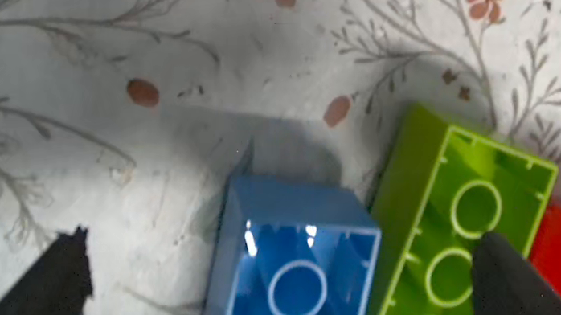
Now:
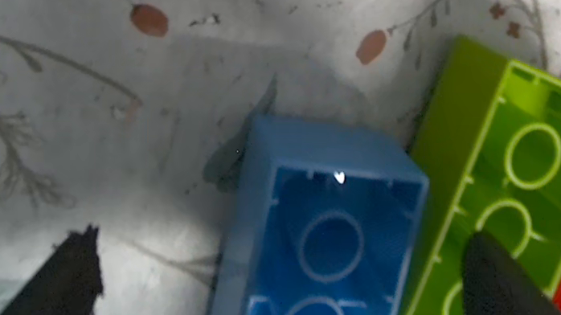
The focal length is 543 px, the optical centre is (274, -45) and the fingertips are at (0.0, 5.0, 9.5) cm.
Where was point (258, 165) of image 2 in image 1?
[234, 219]
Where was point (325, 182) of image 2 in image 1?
[292, 234]
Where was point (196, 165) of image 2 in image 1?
[183, 220]
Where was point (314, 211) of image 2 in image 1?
[282, 260]
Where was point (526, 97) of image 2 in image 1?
[471, 156]
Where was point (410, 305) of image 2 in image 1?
out of view
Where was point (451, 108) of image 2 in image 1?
[404, 167]
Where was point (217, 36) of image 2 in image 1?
[201, 105]
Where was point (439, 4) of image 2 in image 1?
[396, 72]
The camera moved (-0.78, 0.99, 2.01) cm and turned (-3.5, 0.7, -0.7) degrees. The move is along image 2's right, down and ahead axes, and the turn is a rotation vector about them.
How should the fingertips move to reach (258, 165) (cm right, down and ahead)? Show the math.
Match in image 1: (234, 219)
Lens distortion: small
Corrected for the turn = (234, 219) rotated by (3.5, -0.7, 0.7) degrees = (226, 179)
Disparity in x = 226 - 258 = -32 px
Pixels from centre = 226 - 274 = -48 px
Depth = (focal length · move right - pixels from centre · move ahead) / disparity = (543 · (-0.78) - (-48) · 2.01) / (-32) = (-423.54 - (-96.48)) / (-32) = -327.06 / (-32) = 10.2 cm
Right of the camera ≈ -0.3 cm
Down from the camera ≈ 3.7 cm
From the fingertips = (right, down, depth) - fingertips = (-0.3, 3.7, 10.2) - (0.0, 5.0, 9.5) = (-0.3, -1.3, 0.7) cm
Would closing now pinch that exact spot? maybe
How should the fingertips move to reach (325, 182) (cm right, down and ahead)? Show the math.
Match in image 1: (292, 234)
Lens distortion: small
Corrected for the turn = (292, 234) rotated by (3.5, -0.7, 0.7) degrees = (282, 193)
Disparity in x = 282 - 325 = -43 px
Pixels from centre = 282 - 274 = 8 px
Depth = (focal length · move right - pixels from centre · move ahead) / disparity = (543 · (-0.78) - 8 · 2.01) / (-43) = (-423.54 - 16.08) / (-43) = -439.62 / (-43) = 10.2 cm
Right of the camera ≈ 1.0 cm
Down from the camera ≈ 4.0 cm
From the fingertips = (right, down, depth) - fingertips = (1.0, 4.0, 10.2) - (0.0, 5.0, 9.5) = (1.0, -1.0, 0.7) cm
Would closing now pinch that exact spot? maybe
